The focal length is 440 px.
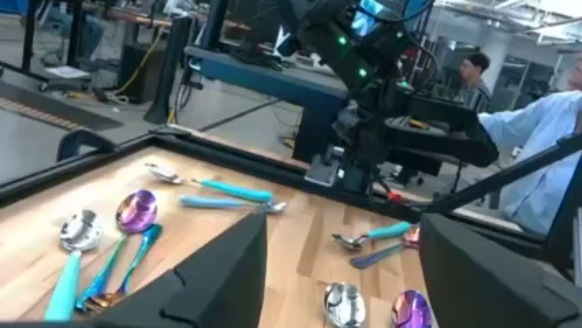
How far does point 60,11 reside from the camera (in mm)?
4509

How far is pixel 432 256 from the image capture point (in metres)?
0.10

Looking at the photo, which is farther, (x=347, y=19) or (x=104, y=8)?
(x=104, y=8)

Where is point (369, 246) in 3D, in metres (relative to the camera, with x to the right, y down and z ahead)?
(0.111, 0.116, 0.622)

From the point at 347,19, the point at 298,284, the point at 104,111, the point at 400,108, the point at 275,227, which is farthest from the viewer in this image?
the point at 104,111

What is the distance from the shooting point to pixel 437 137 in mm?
786

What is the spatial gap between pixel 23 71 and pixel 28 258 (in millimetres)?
4488

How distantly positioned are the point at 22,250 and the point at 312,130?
2.584 feet

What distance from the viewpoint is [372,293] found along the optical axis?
50.2 cm

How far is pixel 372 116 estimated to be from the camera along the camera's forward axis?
725 mm

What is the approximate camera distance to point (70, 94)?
4229 millimetres

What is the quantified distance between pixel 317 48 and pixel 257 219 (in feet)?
2.00

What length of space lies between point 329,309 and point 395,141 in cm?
41.4

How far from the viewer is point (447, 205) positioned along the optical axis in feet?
2.51

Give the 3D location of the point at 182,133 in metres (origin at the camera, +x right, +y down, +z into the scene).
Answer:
(-0.211, -0.060, 0.869)

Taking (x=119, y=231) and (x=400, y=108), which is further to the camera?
(x=400, y=108)

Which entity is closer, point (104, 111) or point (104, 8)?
point (104, 111)

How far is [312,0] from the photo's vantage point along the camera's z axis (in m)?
0.67

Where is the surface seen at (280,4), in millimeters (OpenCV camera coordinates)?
(-16, -248, 685)

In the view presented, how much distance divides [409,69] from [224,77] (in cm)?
56.9

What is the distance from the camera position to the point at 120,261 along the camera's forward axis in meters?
0.45

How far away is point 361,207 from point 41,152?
272.7cm

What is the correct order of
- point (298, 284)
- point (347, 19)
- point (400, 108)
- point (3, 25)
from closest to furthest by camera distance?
point (298, 284) → point (347, 19) → point (400, 108) → point (3, 25)
